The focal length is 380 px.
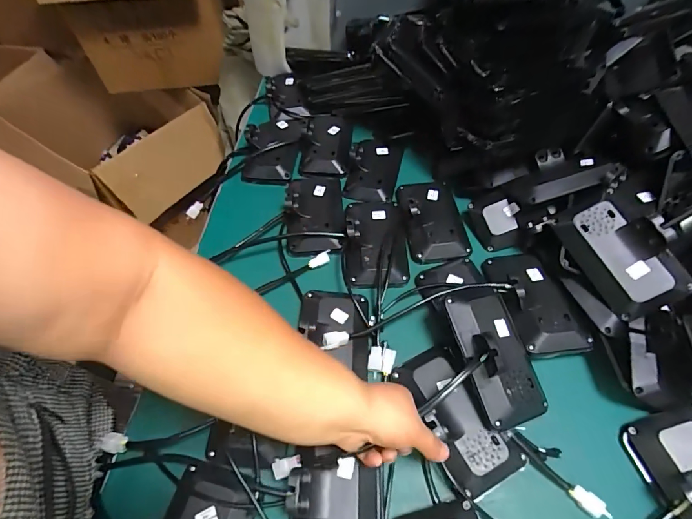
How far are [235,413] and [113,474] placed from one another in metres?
0.33

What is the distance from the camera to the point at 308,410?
302mm

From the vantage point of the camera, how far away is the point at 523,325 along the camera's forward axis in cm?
48.6

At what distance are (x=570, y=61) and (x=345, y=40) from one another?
44.3cm

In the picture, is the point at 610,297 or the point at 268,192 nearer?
the point at 610,297

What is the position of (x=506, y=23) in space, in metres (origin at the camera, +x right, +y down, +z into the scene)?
(0.217, -0.319, 0.509)

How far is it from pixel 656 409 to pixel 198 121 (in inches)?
58.20

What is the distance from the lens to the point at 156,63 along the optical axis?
4.366ft

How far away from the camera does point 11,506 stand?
0.24 meters

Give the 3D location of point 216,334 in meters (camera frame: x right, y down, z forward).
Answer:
(-0.093, 0.054, 0.270)

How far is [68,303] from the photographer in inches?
8.43

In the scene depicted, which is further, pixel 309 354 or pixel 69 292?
pixel 309 354

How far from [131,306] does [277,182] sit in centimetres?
48.3

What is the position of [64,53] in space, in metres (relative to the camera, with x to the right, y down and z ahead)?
(-1.607, -1.176, 2.150)

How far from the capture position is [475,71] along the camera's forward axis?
53.7cm

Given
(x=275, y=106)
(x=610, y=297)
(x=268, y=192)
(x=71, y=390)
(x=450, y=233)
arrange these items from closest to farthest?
1. (x=71, y=390)
2. (x=610, y=297)
3. (x=450, y=233)
4. (x=268, y=192)
5. (x=275, y=106)

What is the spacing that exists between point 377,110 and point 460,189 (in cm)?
23.4

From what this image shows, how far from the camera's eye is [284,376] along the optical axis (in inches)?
11.52

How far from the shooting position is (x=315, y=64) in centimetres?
80.6

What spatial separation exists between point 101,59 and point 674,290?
171.9cm

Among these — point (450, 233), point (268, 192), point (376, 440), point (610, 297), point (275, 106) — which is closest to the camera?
point (376, 440)

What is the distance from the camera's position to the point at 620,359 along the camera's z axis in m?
0.45

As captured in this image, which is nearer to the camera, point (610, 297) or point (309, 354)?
point (309, 354)
